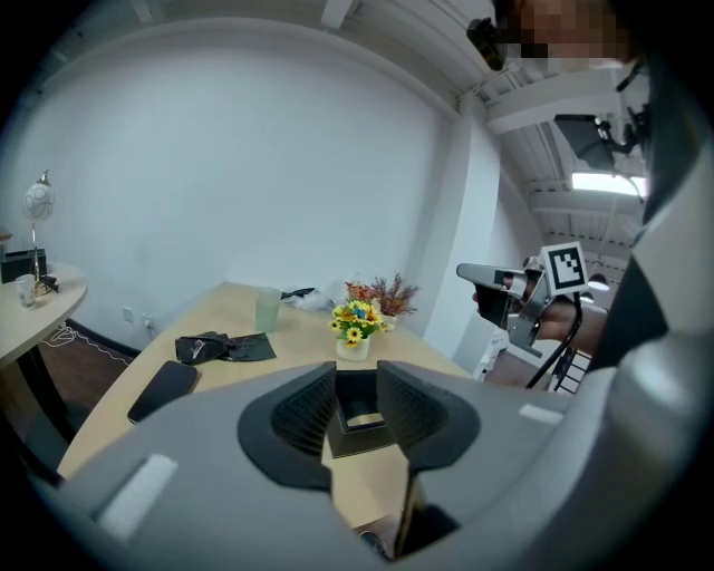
Q: i need the depth for the point at (321, 280)
A) 0.717 metres
B) 0.338 metres
C) 0.493 metres
D) 1.045 metres
A: D
Q: i need the depth for the point at (269, 315)
A) 0.167 metres
B) 0.497 metres
C) 0.288 metres
D) 0.857 metres
A: B
Q: i need the depth for the point at (213, 363)
A) 0.302 metres
B) 0.152 metres
A: A
Q: i need the depth for the point at (463, 218)
A) 1.964 metres
B) 1.072 metres
A: B
Q: i need the depth for the point at (227, 160)
A) 0.657 metres
B) 1.149 metres
A: A
